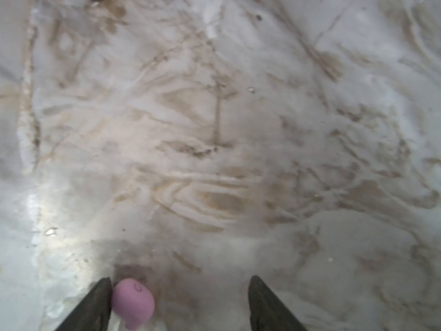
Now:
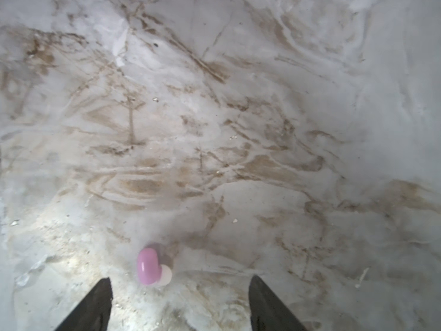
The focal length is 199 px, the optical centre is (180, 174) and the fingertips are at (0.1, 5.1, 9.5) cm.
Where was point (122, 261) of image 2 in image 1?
[188, 298]
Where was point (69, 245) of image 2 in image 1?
[121, 269]
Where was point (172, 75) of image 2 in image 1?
[274, 61]
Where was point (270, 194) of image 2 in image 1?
[374, 231]
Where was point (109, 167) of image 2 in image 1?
[183, 172]
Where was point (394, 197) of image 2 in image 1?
out of view
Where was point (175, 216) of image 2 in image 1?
[259, 246]
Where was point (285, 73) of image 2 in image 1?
[407, 80]
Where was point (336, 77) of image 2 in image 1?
out of view
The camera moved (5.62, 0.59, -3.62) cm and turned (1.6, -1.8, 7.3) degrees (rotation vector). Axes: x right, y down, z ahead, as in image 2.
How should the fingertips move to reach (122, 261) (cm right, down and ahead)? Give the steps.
In image 1: (188, 298)
Lens distortion: small
Without the rotation = (188, 298) rotated by (-1.6, 1.8, -7.3) degrees = (211, 304)
Disparity in x = 211 − 122 = 89 px
Pixels from centre = 211 − 180 = 31 px
Depth = (focal length × move right − pixels from centre × move ahead) / disparity = (199 × 5.62 − 31 × (-3.62)) / 89 = (1118.38 − (-112.22)) / 89 = 1230.6 / 89 = 13.8 cm
Right of the camera ≈ -4.0 cm
Down from the camera ≈ 5.6 cm
Offset = (right, down, depth) − fingertips = (-4.0, 5.6, 13.8) − (0.1, 5.1, 9.5) = (-4.1, 0.5, 4.3) cm
Between the fingers? no
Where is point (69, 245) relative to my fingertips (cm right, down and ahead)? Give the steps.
In image 1: (121, 269)
Lens distortion: small
Without the rotation = (121, 269) rotated by (-1.6, 1.8, -7.3) degrees = (140, 282)
Disparity in x = 140 − 69 = 71 px
Pixels from centre = 140 − 180 = -40 px
Depth = (focal length × move right − pixels from centre × move ahead) / disparity = (199 × 5.62 − (-40) × (-3.62)) / 71 = (1118.38 − 144.8) / 71 = 973.58 / 71 = 13.7 cm
Right of the camera ≈ -7.7 cm
Down from the camera ≈ 4.5 cm
Offset = (right, down, depth) − fingertips = (-7.7, 4.5, 13.7) − (0.1, 5.1, 9.5) = (-7.8, -0.6, 4.2) cm
Between the fingers? no
